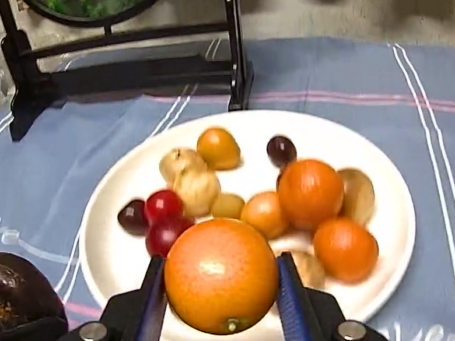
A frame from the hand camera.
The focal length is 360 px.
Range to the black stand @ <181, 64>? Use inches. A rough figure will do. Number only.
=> 18
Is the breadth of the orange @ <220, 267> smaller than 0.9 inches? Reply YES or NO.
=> NO
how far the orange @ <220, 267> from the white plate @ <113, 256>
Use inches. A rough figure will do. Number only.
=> 7
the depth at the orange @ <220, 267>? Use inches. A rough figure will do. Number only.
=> 4
